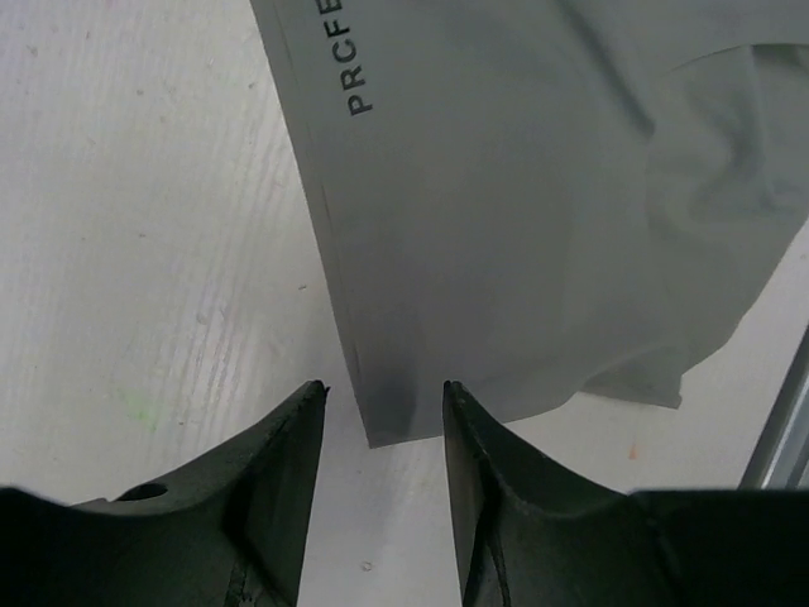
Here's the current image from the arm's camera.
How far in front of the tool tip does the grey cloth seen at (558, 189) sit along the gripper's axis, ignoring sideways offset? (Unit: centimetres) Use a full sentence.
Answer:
The remaining forward travel before the fingers are even with the grey cloth seen at (558, 189) is 6.9 centimetres.
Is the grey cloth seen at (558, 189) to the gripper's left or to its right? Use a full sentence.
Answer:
Relative to my fingers, the grey cloth seen at (558, 189) is on my right.
